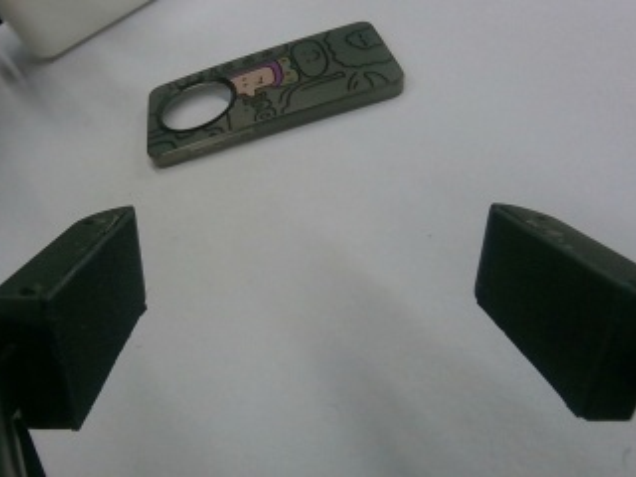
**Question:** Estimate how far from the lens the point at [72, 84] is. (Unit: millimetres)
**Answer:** 350 mm.

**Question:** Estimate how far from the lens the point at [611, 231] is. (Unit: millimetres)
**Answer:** 189 mm.

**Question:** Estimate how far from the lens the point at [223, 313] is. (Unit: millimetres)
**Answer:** 196 mm.

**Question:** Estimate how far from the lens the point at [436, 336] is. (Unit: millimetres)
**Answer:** 174 mm.

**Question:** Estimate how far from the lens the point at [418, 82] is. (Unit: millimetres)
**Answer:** 270 mm.

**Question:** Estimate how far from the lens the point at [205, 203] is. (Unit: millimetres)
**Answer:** 239 mm.

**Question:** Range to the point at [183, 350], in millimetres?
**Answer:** 188 mm.

